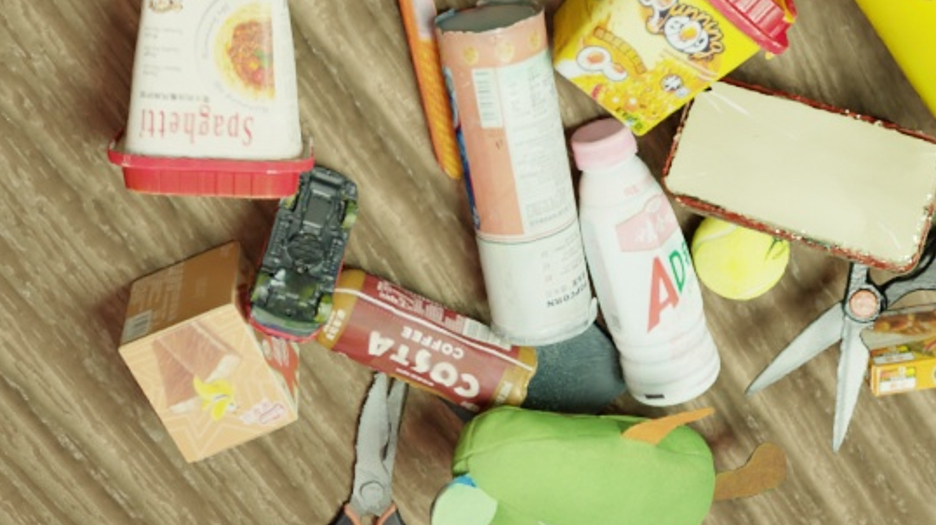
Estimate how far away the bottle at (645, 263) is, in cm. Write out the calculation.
Edge pixels: (592, 119), (687, 402)
Real size ~ 20.0 cm
Size in the image = sqrt((687 - 592)**2 + (402 - 119)**2) = 299 px
Focal length ~ 1600 px
Distance from the camera = focal length * real size / size in the image = 1600 * 20.0 / 299 = 107.0 cm
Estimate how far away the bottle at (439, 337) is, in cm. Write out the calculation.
Edge pixels: (331, 303), (528, 392)
Real size ~ 14.4 cm
Size in the image = sqrt((528 - 331)**2 + (392 - 303)**2) = 216 px
Distance from the camera = focal length * real size / size in the image = 1600 * 14.4 / 216 = 106.7 cm
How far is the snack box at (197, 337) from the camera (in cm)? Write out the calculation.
Edge pixels: (164, 267), (260, 437)
Real size ~ 12.5 cm
Size in the image = sqrt((260 - 164)**2 + (437 - 267)**2) = 195 px
Distance from the camera = focal length * real size / size in the image = 1600 * 12.5 / 195 = 102.6 cm
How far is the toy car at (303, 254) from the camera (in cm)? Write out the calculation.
Edge pixels: (328, 167), (279, 336)
Real size ~ 11.1 cm
Size in the image = sqrt((328 - 279)**2 + (336 - 167)**2) = 176 px
Distance from the camera = focal length * real size / size in the image = 1600 * 11.1 / 176 = 100.9 cm
